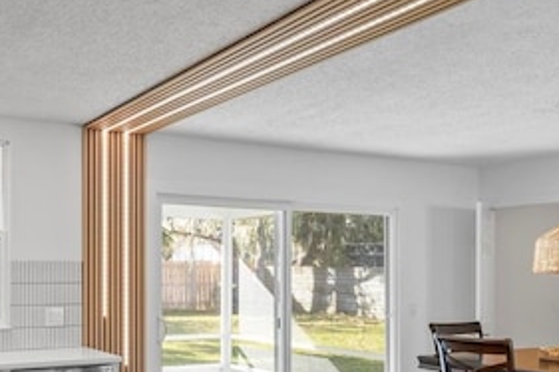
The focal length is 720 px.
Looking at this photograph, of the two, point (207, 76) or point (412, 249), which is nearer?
point (207, 76)

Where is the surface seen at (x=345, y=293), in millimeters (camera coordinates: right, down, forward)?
(544, 915, 6146)

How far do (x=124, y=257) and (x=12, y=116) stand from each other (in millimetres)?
1153

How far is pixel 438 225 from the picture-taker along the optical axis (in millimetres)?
6579

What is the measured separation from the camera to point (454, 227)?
6.66 metres

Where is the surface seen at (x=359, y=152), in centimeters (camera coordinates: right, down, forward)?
(62, -26, 602)

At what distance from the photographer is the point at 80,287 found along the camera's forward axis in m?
4.51

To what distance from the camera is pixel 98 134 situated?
471 centimetres

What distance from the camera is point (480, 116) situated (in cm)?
470

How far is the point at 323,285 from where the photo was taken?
6.00m

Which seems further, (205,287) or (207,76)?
(205,287)

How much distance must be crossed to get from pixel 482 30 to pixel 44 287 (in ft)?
9.47

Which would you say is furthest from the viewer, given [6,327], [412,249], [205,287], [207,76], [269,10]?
[412,249]

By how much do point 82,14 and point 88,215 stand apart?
82.5 inches

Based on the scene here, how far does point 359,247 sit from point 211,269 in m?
1.46

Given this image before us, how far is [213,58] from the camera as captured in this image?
10.8 ft

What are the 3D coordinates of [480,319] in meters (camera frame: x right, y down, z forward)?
(1.75, 1.19, 6.55)

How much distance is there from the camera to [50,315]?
438 cm

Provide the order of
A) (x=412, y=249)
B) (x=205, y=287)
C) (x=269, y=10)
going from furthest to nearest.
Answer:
(x=412, y=249)
(x=205, y=287)
(x=269, y=10)

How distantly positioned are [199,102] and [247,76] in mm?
580

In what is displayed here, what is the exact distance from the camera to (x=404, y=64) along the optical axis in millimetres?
3557

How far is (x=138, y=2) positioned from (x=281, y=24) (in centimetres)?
57

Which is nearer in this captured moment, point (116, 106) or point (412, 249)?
point (116, 106)
